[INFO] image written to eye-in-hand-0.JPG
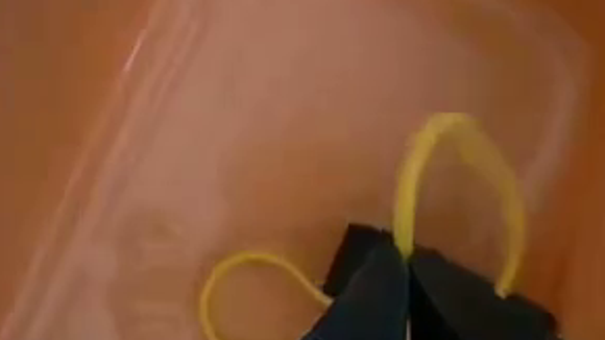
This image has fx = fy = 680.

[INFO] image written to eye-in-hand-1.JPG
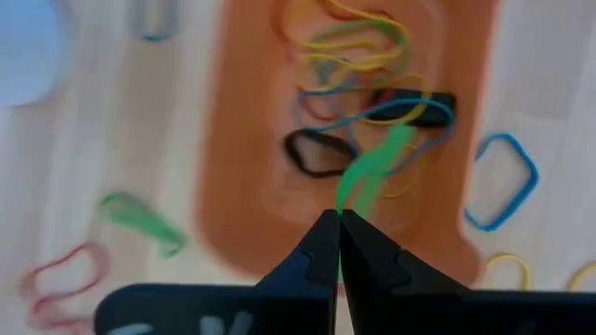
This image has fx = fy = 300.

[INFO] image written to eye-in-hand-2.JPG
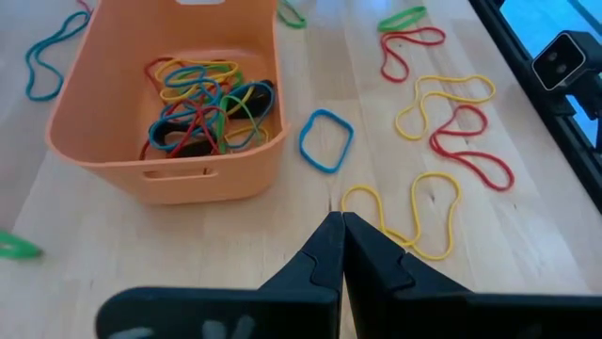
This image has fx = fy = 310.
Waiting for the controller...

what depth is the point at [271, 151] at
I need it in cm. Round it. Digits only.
18
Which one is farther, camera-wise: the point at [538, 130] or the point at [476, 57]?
point at [476, 57]
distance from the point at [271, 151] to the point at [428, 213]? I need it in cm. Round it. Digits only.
14
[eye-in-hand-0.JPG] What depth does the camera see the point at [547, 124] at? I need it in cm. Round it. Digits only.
18
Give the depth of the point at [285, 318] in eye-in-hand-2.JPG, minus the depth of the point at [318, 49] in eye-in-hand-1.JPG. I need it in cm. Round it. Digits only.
-18
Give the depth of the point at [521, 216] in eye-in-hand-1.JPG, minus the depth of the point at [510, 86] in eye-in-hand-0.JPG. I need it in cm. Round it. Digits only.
3
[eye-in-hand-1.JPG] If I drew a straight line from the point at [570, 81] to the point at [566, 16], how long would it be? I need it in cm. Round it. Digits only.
4
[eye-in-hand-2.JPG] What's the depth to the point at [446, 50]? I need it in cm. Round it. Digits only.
36
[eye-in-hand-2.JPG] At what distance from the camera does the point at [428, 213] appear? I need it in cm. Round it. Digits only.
25
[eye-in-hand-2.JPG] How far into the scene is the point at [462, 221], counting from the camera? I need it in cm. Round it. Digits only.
24
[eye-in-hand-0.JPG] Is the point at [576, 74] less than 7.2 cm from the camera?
No.
